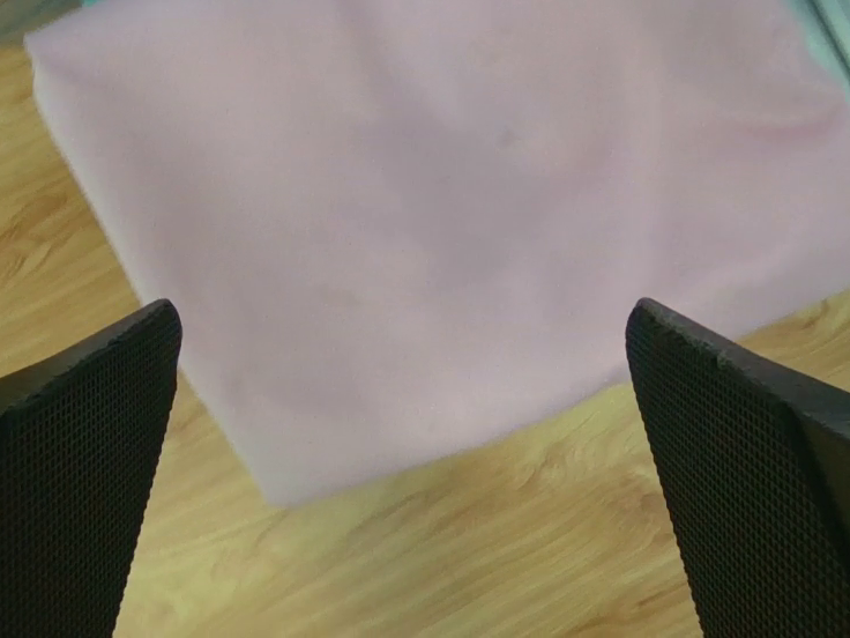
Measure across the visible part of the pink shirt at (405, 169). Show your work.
Physical span ~ 23.2 cm
Edges: (133, 285), (786, 9)
Span in the image = sqrt((786 - 133)**2 + (285 - 9)**2) = 709 px
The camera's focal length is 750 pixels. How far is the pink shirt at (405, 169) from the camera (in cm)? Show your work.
Distance = focal length * physical span / span in the image = 750 * 23.2 / 709 = 24.5 cm
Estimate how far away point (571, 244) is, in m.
0.250
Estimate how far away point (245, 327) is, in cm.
26.7
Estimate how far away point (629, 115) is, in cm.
24.6
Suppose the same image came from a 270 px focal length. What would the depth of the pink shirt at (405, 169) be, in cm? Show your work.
Distance = focal length * physical span / span in the image = 270 * 23.2 / 709 = 8.8 cm
